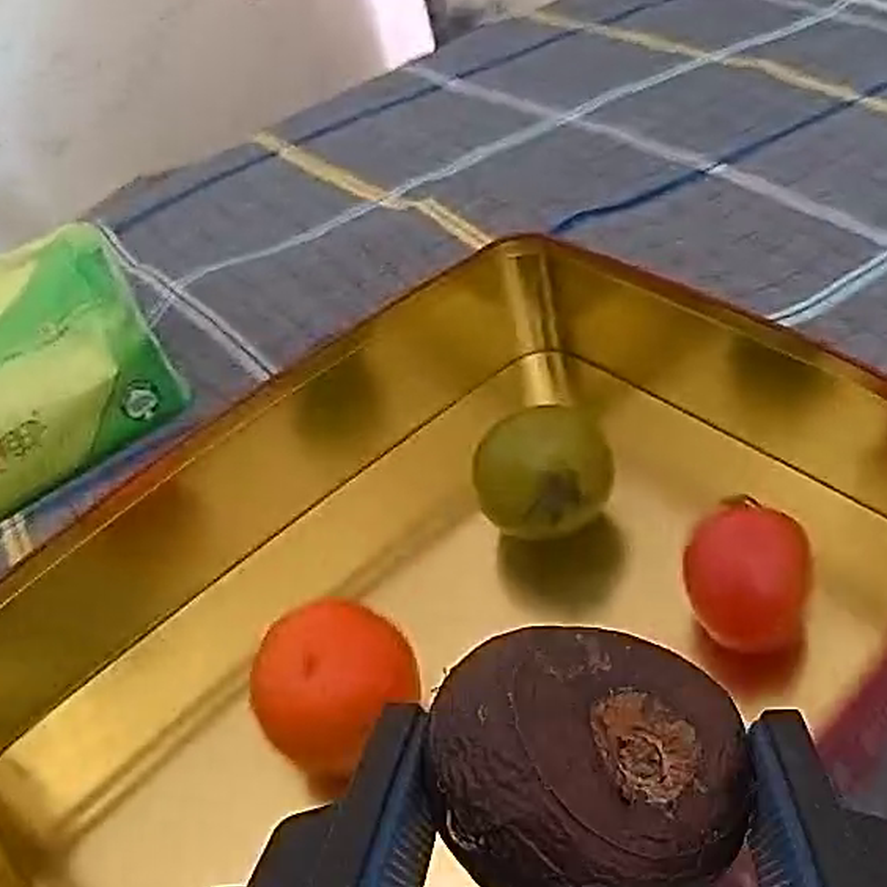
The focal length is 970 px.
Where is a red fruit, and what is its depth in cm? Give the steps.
Pixel: (743, 566)
Edges: (731, 650), (761, 506)
Apparent size = sqrt((761 - 731)**2 + (650 - 506)**2) = 147 px
Physical size ~ 3.5 cm
Depth = focal length * physical size / apparent size = 970 * 3.5 / 147 = 23.1 cm
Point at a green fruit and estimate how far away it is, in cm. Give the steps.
Pixel: (543, 467)
Edges: (475, 489), (612, 455)
Apparent size = sqrt((612 - 475)**2 + (489 - 455)**2) = 141 px
Physical size ~ 3.7 cm
Depth = focal length * physical size / apparent size = 970 * 3.7 / 141 = 25.5 cm
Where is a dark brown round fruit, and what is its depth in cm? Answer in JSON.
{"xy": [585, 765], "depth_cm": 10.3}
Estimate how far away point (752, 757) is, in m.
0.113
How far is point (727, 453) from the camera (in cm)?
28.5
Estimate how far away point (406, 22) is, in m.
1.062
